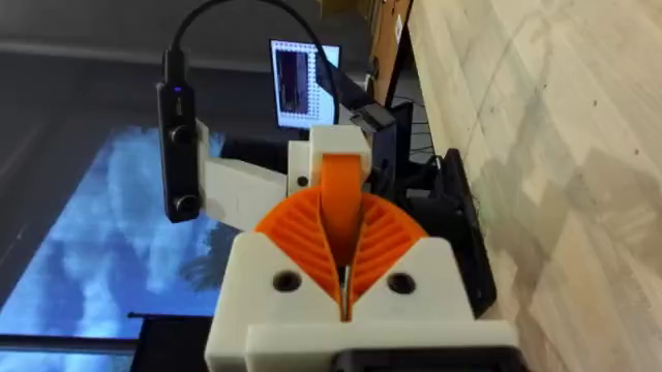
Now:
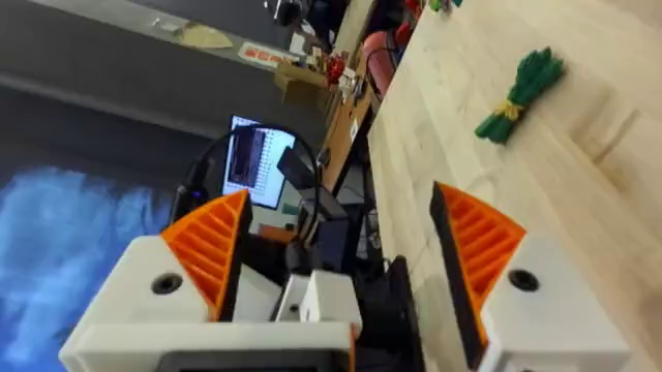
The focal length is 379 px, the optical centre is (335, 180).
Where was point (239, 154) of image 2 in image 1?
[285, 80]
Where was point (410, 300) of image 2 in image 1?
[467, 194]
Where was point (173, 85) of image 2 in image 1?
[209, 21]
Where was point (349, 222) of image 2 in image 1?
[397, 126]
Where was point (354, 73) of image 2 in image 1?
out of view
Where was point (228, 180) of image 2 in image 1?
[281, 110]
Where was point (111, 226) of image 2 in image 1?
hidden
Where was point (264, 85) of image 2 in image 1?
[299, 1]
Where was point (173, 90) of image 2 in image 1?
[210, 27]
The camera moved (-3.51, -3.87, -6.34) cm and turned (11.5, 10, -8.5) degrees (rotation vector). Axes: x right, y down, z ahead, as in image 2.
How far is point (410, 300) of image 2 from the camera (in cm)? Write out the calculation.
Same point in image 1: (467, 194)
Lens distortion: small
With the camera's turn undone = (467, 194) rotated by (-11.5, -10, 8.5) degrees = (390, 284)
Shift in x = 390 - 410 = -20 px
Pixels from centre = 390 - 335 = 55 px
Depth = (focal length * move right - pixels from centre * move ahead) / shift = (379 * (-3.51) - 55 * (-6.34)) / (-20) = (-1330.29 - (-348.7)) / (-20) = -981.59 / (-20) = 49.1 cm
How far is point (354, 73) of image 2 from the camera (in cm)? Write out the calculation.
Same point in image 1: out of view, so can't triangulate
Estimated depth: about 165.9 cm
